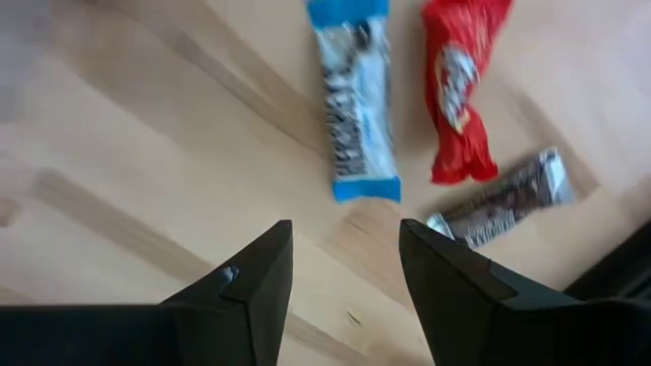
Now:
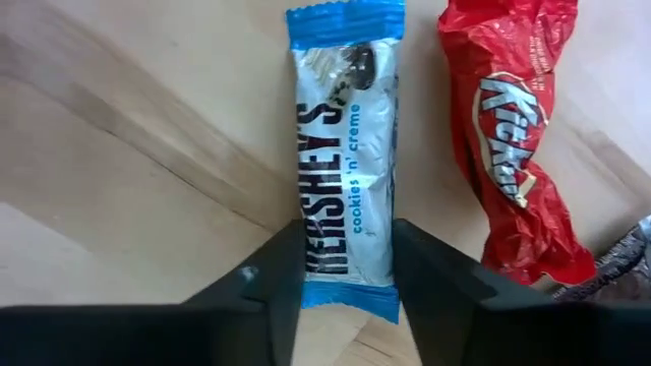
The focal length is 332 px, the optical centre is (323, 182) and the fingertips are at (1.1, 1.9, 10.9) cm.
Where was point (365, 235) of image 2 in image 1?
[374, 147]
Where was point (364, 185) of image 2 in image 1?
[371, 116]
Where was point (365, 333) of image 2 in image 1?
[352, 216]
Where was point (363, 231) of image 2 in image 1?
[373, 144]
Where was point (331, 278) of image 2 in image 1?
[355, 177]
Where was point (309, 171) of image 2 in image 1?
[333, 109]
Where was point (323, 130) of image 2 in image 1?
[342, 82]
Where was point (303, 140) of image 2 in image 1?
[328, 90]
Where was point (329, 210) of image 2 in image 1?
[349, 133]
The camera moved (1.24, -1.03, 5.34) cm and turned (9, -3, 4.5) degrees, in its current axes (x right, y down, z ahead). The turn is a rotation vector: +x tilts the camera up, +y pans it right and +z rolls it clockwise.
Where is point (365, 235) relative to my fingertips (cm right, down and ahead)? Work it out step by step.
In image 1: (374, 147)
Lens distortion: small
Without the rotation = (374, 147) rotated by (-9, 3, -4.5) degrees = (391, 195)
Parallax in y = 195 - 235 = -40 px
Pixels from centre = 195 - 182 = 13 px
Depth = (focal length * move down - pixels from centre * move ahead) / parallax = (332 * (-1.03) - 13 * 5.34) / (-40) = (-341.96 - 69.42) / (-40) = -411.38 / (-40) = 10.3 cm
Right of the camera = (x - centre x) * depth / focal length = (365 - 323) * 10.3 / 332 = 1.3 cm
Down from the camera = (y - centre y) * depth / focal length = (235 - 182) * 10.3 / 332 = 1.6 cm
From the fingertips = (right, down, depth) - fingertips = (1.3, 1.6, 10.3) - (1.1, 1.9, 10.9) = (0.2, -0.3, -0.6) cm
Between the fingers? yes
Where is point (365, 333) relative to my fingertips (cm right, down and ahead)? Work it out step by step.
In image 1: (352, 216)
Lens distortion: small
Without the rotation = (352, 216) rotated by (-9, 3, -4.5) degrees = (375, 267)
Parallax in y = 267 - 333 = -66 px
Pixels from centre = 267 - 182 = 85 px
Depth = (focal length * move down - pixels from centre * move ahead) / parallax = (332 * (-1.03) - 85 * 5.34) / (-66) = (-341.96 - 453.9) / (-66) = -795.86 / (-66) = 12.1 cm
Right of the camera = (x - centre x) * depth / focal length = (365 - 323) * 12.1 / 332 = 1.5 cm
Down from the camera = (y - centre y) * depth / focal length = (333 - 182) * 12.1 / 332 = 5.5 cm
From the fingertips = (right, down, depth) - fingertips = (1.5, 5.5, 12.1) - (1.1, 1.9, 10.9) = (0.4, 3.6, 1.2) cm
Between the fingers? no
